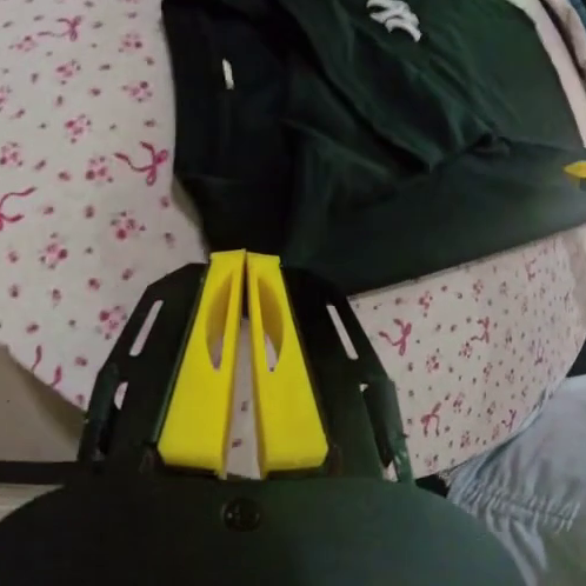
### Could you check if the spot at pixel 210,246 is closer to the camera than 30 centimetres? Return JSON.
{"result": true}

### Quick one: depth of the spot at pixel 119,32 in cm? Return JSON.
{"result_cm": 18.1}

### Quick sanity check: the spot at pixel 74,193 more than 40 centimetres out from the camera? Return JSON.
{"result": false}

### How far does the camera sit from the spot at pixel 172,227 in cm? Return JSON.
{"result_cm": 20.4}

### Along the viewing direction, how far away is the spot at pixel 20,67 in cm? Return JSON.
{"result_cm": 15.0}

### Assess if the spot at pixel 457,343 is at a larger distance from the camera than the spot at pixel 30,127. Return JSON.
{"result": true}

